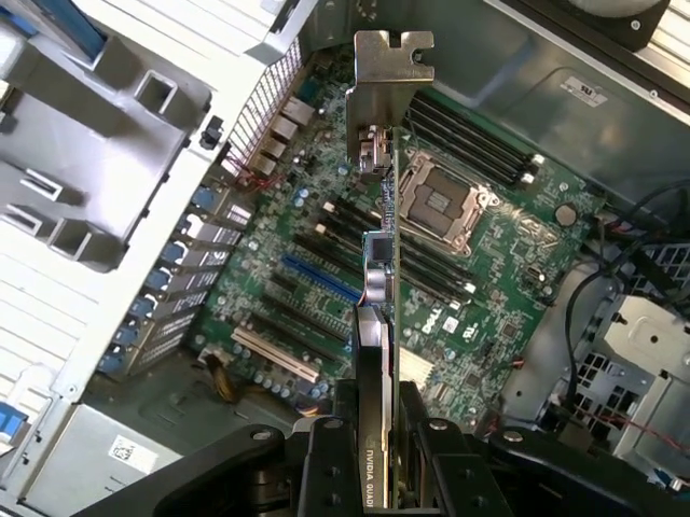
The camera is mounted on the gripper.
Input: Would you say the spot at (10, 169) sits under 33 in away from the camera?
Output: yes
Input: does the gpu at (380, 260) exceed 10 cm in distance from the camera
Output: yes
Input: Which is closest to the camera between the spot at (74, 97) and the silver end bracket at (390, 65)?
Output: the silver end bracket at (390, 65)
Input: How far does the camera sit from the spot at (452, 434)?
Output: 11.1 cm
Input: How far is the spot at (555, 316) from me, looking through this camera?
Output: 41.5 cm
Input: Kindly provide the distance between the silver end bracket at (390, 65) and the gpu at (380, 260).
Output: 6.9 cm
